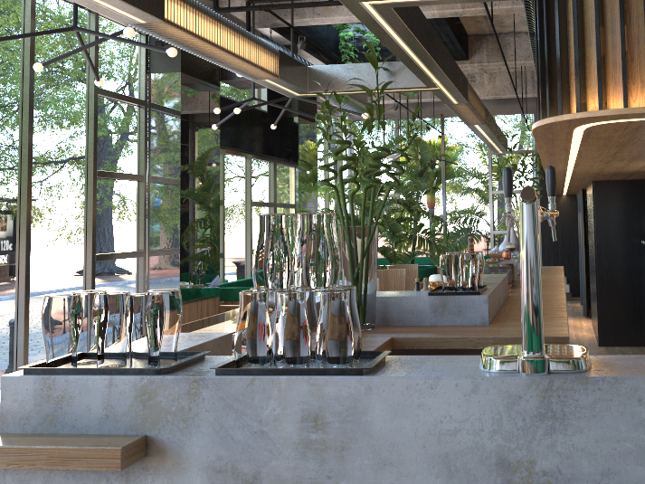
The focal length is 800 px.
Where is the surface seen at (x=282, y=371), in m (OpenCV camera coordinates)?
(-0.10, 0.33, 2.17)

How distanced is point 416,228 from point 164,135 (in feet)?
17.2

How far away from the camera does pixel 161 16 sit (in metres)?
2.87

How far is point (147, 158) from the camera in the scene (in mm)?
9119

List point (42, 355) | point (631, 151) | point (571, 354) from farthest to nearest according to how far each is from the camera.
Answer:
point (42, 355)
point (631, 151)
point (571, 354)

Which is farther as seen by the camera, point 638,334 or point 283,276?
point 638,334

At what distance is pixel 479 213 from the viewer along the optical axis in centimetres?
1622

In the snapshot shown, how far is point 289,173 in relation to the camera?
42.3ft

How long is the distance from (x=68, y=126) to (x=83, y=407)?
19.7ft

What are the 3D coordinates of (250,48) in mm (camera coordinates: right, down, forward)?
(-330, -876, 3657)

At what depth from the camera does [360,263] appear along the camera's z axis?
402 cm

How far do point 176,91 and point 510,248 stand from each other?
4.09 m

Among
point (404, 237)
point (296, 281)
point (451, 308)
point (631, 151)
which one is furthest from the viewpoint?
point (404, 237)

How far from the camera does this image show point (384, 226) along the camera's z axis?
42.9 feet

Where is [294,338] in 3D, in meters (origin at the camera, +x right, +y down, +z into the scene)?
(-0.07, 0.25, 2.19)

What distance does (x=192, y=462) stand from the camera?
2.23 metres

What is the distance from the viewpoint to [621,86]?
132 inches

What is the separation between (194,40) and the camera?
10.5ft

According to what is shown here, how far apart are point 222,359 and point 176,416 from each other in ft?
0.89

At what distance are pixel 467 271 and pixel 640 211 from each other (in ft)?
20.1

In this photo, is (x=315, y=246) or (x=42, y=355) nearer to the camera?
(x=315, y=246)

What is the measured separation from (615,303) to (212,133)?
528 centimetres
